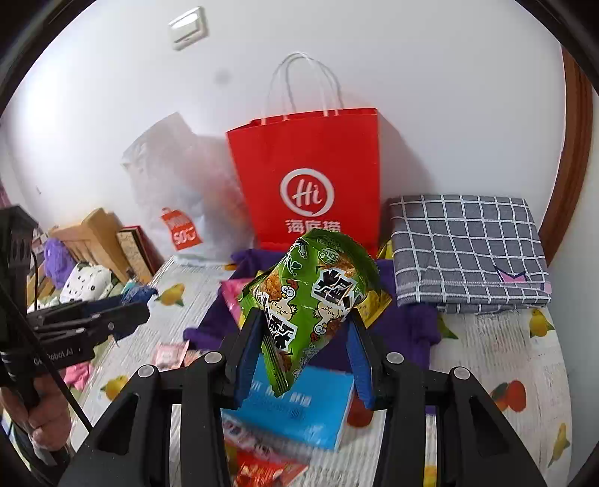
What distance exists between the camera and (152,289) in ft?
0.528

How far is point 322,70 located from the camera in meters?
0.293

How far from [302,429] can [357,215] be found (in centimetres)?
30.1

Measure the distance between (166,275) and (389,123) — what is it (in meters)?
0.574

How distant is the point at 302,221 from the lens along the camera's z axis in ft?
1.259

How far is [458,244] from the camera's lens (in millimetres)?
341

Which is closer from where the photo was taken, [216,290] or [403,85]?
[403,85]

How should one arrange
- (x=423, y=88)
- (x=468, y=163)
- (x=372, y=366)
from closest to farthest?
(x=372, y=366) → (x=423, y=88) → (x=468, y=163)

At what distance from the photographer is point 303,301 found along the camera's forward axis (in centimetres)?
9.4

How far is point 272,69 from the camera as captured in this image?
11.91 inches

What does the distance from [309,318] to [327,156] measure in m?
0.264

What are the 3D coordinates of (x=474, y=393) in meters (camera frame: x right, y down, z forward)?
(0.053, 0.043, 0.047)

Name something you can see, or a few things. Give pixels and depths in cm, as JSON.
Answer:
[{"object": "blue box", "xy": [300, 408], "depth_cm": 19.6}, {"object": "folded grey checked cloth", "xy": [468, 250], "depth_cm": 32.8}, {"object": "green snack packet", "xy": [311, 299], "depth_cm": 9.4}]

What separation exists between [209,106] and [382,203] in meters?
0.409

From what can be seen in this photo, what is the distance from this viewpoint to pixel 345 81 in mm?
300

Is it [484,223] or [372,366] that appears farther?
[484,223]

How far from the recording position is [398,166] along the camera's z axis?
1.265 feet

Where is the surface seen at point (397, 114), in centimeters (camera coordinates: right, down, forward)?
(15.9, -24.1, 31.9)
